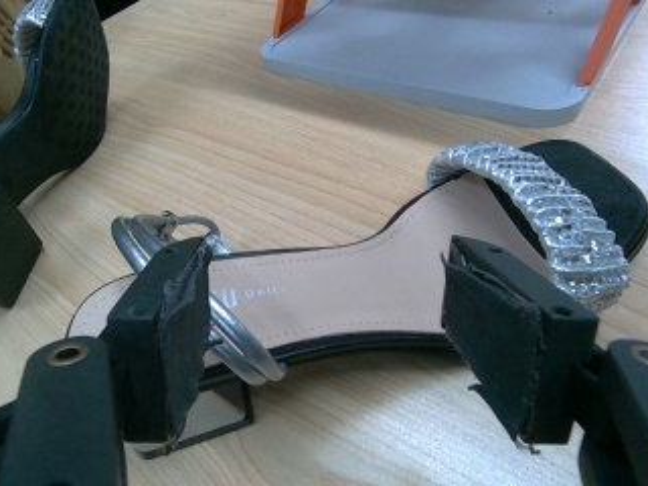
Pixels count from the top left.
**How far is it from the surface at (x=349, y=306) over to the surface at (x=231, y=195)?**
The distance is about 13.1 cm.

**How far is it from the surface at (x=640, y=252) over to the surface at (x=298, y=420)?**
The distance is about 16.4 cm.

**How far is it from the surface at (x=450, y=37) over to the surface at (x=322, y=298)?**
The distance is about 25.9 cm.

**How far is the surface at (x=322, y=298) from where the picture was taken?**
16.4 cm from the camera.

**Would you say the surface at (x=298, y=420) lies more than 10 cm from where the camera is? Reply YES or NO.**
YES

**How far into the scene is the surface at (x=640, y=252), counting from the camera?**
It's about 20.2 cm away.

